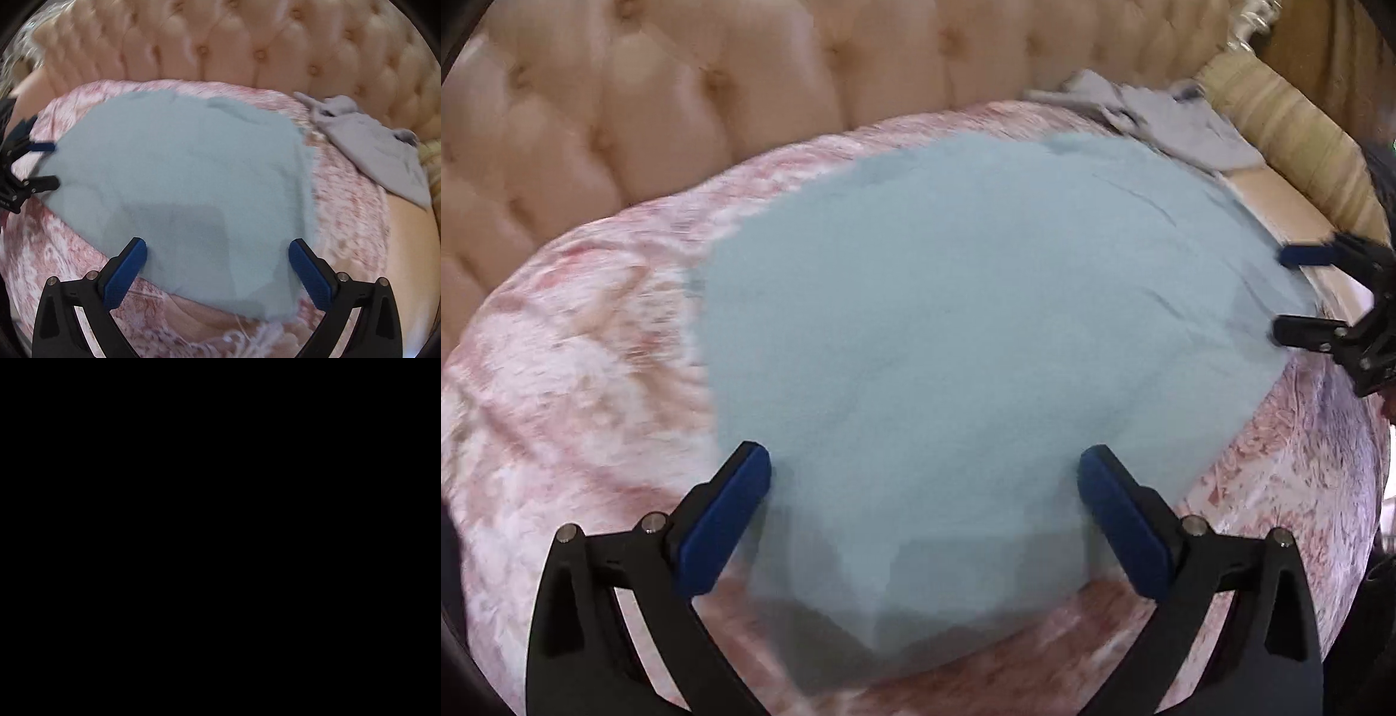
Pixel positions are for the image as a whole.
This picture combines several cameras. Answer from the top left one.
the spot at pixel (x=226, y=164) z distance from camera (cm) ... 15.6
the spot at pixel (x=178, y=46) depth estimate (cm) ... 33.1
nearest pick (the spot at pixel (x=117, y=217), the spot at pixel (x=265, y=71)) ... spot at pixel (x=117, y=217)
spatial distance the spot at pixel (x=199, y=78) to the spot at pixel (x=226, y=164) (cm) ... 35.8
